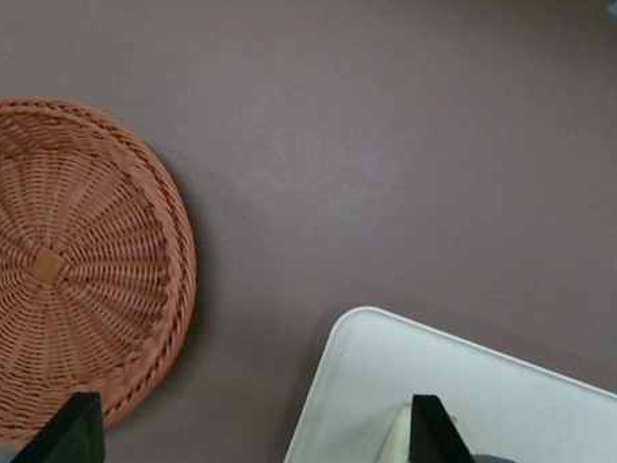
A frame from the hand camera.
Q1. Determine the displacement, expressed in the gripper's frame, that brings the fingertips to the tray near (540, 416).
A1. right: 8.8 in, down: 6.1 in, forward: 10.6 in

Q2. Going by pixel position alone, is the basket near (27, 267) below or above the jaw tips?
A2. above

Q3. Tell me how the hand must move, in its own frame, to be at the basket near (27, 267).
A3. left: 9.2 in, down: 1.2 in, forward: 12.3 in

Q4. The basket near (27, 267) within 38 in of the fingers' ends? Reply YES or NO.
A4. YES

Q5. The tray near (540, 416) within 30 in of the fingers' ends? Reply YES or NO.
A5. YES

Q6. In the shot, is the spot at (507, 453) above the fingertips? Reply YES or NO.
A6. NO

